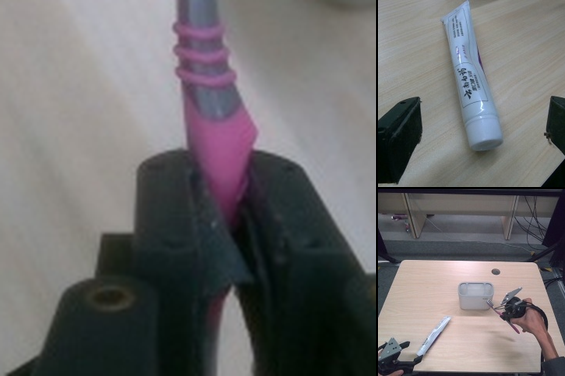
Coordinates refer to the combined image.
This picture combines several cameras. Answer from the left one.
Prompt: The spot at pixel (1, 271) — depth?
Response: 0.190 m

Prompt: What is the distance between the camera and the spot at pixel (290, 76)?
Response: 0.207 m

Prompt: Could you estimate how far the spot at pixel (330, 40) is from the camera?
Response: 0.210 m

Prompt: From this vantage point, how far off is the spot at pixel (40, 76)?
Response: 0.198 m

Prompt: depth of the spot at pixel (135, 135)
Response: 0.199 m

